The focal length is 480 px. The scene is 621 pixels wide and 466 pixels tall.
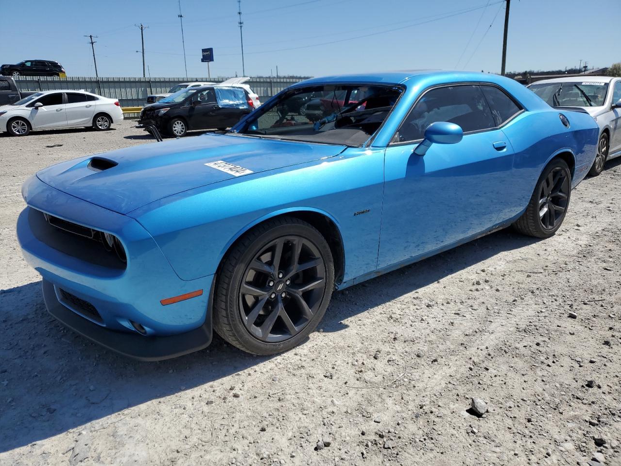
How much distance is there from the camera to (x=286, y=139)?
11.5ft

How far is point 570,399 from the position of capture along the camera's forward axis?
2396mm

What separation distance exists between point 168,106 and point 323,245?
12566 mm

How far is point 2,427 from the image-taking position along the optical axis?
2.21 m

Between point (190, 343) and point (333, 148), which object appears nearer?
point (190, 343)

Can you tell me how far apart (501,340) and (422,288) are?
85 centimetres

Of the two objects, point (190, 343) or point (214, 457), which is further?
point (190, 343)

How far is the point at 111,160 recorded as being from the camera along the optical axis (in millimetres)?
2969

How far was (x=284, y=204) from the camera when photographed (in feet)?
8.41

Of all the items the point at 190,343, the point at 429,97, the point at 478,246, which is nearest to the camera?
the point at 190,343

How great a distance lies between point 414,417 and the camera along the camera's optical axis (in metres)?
2.29

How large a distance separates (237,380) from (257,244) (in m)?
0.74

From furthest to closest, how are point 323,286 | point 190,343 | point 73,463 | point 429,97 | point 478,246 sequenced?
point 478,246, point 429,97, point 323,286, point 190,343, point 73,463

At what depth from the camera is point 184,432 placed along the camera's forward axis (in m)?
2.20

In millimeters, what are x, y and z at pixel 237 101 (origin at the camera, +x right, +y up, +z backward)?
(-2238, 4031, -14807)

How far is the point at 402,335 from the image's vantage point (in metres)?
3.03

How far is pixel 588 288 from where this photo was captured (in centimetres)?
365

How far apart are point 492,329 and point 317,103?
212cm

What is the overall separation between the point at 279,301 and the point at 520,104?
9.56 feet

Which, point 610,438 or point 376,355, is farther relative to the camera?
point 376,355

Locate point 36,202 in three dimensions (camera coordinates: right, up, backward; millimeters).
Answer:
(-1510, 166, -2668)

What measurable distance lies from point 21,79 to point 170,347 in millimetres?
28999

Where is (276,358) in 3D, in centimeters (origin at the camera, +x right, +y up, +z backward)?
(-19, -72, -278)
